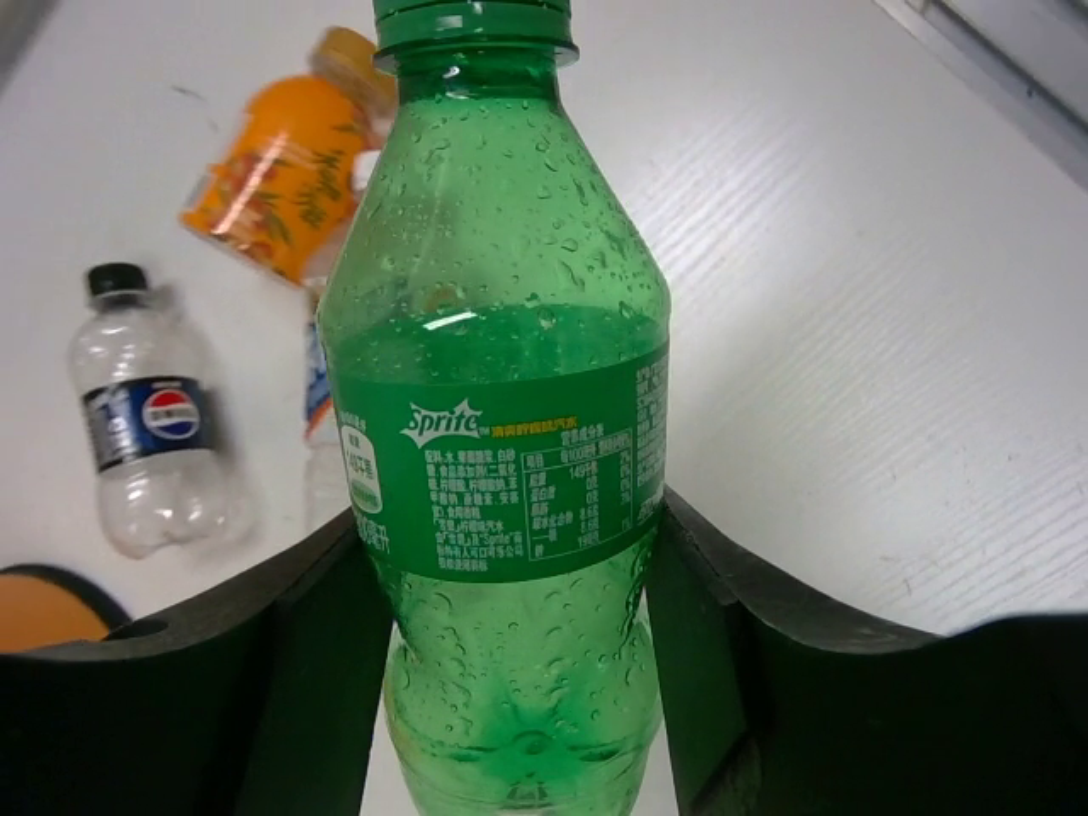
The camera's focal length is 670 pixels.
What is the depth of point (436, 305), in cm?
9.6
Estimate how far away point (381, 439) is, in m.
0.103
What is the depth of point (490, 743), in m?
0.126
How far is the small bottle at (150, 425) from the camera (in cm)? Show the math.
Real span ~ 15.2 cm
Opposite edges: (117, 263), (174, 543)
Apparent span = sqrt((174 - 117)**2 + (543 - 263)**2) = 286 px
Depth = focal length * real span / apparent span = 670 * 15.2 / 286 = 35.6 cm
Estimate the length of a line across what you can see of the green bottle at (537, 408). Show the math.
Real span ~ 5.5 cm
Opposite edges: (335, 408), (665, 408)
Apparent span = 665 - 335 = 330 px
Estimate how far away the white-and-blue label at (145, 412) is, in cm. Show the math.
Real span ~ 3.9 cm
Opposite edges: (138, 380), (155, 454)
Apparent span = sqrt((155 - 138)**2 + (454 - 380)**2) = 76 px
Depth = focal length * real span / apparent span = 670 * 3.9 / 76 = 34.4 cm
